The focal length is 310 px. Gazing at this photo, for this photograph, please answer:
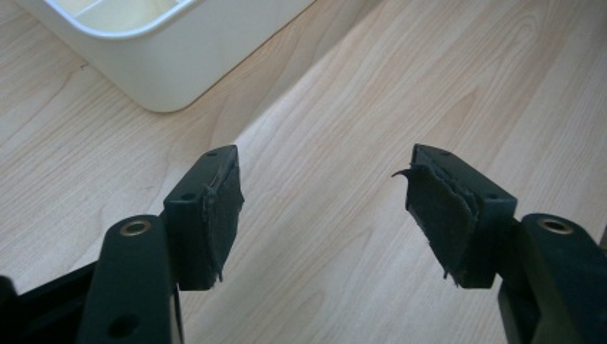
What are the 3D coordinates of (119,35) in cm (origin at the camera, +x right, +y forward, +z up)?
(-8.5, 14.2, 6.3)

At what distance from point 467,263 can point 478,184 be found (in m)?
0.020

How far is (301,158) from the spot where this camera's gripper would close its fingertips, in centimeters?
10.2

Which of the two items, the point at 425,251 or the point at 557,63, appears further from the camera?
the point at 557,63

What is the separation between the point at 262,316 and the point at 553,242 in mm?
144

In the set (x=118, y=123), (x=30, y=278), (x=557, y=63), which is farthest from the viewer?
(x=557, y=63)

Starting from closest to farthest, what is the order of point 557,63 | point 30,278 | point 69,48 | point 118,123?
1. point 30,278
2. point 118,123
3. point 69,48
4. point 557,63

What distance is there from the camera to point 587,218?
0.211m

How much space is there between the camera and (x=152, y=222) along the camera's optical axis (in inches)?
2.89

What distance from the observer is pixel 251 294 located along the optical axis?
17.4 cm

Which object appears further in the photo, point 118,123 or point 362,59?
point 362,59

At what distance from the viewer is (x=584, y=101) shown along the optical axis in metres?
0.251

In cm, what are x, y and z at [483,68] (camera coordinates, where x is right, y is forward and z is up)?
(14.8, 25.5, 8.6)

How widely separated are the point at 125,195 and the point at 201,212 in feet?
0.467

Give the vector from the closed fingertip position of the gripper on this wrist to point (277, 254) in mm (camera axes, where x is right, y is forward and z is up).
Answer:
(-20, 76, -53)

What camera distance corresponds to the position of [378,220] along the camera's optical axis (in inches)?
7.77

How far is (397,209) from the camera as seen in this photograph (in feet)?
0.659

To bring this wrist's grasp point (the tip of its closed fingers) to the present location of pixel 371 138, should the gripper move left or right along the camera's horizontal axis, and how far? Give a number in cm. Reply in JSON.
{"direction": "right", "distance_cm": 4.3}

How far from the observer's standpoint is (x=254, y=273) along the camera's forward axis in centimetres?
17.9

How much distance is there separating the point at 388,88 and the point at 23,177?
251 mm

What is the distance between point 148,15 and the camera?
24.4 centimetres

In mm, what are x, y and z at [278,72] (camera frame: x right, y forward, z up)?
(-19, 235, 76)

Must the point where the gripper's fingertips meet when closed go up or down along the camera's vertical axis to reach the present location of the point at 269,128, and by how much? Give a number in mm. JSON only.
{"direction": "up", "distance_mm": 26}

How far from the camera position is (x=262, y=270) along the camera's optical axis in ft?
0.590

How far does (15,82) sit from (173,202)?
0.227 m

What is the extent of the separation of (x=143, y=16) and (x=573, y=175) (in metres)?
0.345
